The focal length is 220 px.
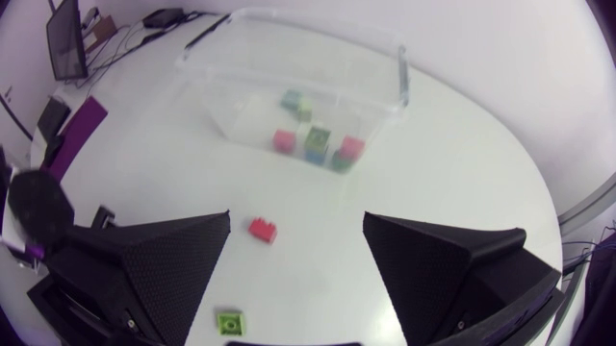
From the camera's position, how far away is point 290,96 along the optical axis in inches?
8.39

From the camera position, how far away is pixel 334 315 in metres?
0.237

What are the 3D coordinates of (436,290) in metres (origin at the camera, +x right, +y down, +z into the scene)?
(0.041, 0.038, 0.047)

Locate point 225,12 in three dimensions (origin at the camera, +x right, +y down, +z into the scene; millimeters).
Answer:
(-290, -592, 680)

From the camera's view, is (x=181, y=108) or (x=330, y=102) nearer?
(x=330, y=102)

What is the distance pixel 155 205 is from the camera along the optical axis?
0.312 meters

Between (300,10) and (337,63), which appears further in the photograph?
(300,10)

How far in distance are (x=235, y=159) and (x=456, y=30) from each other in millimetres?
591

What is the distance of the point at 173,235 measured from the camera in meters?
0.057

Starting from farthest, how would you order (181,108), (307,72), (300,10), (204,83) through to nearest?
1. (300,10)
2. (181,108)
3. (307,72)
4. (204,83)

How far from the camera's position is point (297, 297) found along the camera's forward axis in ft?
0.824

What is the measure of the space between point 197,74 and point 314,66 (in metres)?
0.210

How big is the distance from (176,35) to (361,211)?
0.858m

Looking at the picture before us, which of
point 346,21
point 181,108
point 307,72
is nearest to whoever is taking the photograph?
point 346,21

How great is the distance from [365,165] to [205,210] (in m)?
0.267

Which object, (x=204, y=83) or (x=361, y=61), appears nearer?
(x=204, y=83)

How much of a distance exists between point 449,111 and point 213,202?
545mm

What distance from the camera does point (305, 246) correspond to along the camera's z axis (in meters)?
0.288

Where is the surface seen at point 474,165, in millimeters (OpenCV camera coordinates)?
(370, 8, 356)

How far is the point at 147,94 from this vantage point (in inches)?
18.02

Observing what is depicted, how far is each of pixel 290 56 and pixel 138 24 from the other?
118.5 centimetres

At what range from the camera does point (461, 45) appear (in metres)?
0.383

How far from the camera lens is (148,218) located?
298mm
